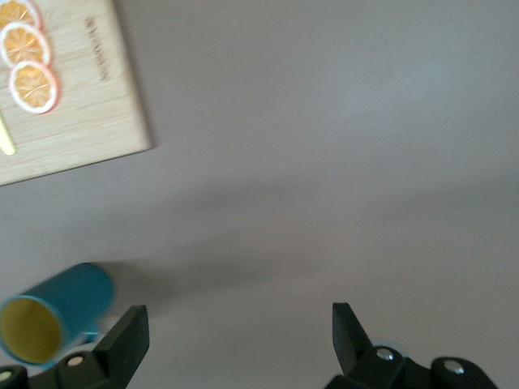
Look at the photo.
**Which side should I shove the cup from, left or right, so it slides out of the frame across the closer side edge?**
Right.

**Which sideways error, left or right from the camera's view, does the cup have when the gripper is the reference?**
Left.

